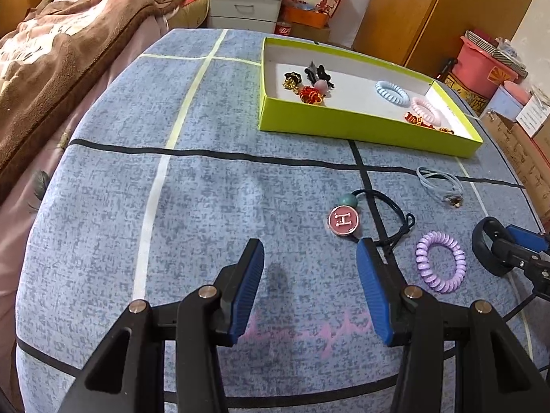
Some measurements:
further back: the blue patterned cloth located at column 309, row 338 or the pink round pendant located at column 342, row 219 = pink round pendant
